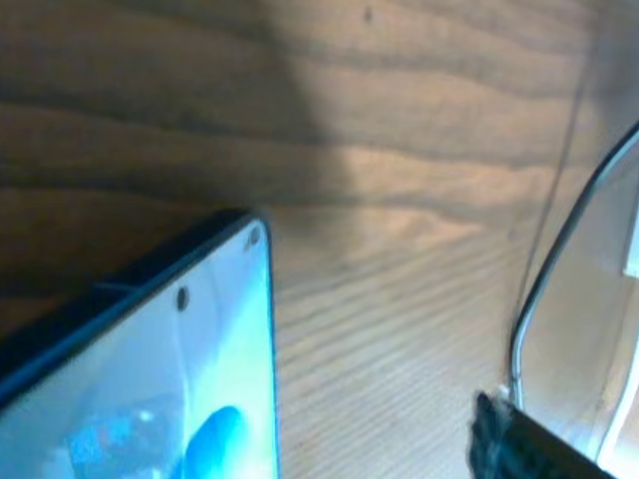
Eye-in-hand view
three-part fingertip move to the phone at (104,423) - left by 1.1 inches / up by 0.8 inches / back by 0.8 inches
